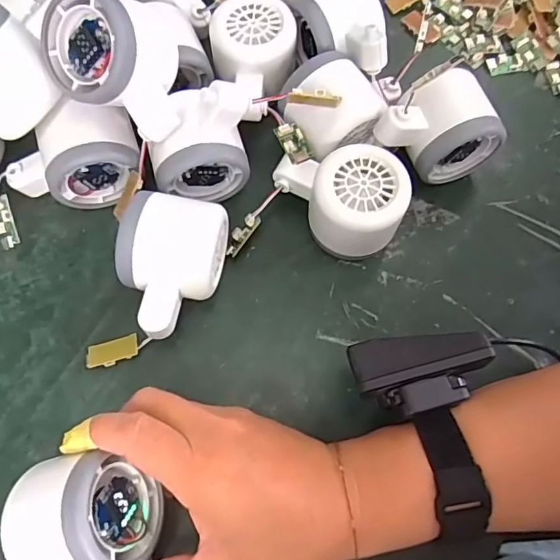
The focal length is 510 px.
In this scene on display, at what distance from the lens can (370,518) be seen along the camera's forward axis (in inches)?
9.40

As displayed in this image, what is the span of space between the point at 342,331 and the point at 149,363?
122 mm

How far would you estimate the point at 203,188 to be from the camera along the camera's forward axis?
0.336 metres

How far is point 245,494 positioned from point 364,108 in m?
0.231

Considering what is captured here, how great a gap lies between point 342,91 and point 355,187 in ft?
0.214

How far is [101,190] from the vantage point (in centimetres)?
33.7

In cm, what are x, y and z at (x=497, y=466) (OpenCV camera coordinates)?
(10.3, 8.9, 24.1)

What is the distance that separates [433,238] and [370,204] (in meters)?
0.073

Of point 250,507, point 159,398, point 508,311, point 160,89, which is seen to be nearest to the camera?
point 250,507

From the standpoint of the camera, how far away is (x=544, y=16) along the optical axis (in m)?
0.392

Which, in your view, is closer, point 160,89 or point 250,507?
point 250,507

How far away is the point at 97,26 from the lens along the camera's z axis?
0.888 feet

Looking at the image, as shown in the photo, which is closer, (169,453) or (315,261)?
(169,453)

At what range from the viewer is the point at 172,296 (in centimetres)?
29.0

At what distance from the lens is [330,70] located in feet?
1.048

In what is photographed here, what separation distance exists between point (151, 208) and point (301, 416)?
0.150 meters

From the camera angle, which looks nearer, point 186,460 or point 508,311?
point 186,460

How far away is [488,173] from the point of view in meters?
0.358

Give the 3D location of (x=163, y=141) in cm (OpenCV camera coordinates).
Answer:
(-7.0, -8.3, 30.4)

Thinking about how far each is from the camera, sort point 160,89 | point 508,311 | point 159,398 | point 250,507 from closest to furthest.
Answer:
point 250,507
point 159,398
point 160,89
point 508,311

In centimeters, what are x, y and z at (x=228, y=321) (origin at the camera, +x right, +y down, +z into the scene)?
(-3.3, 2.6, 32.5)

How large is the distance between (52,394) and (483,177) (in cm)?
31.9

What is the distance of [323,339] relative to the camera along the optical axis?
322 mm
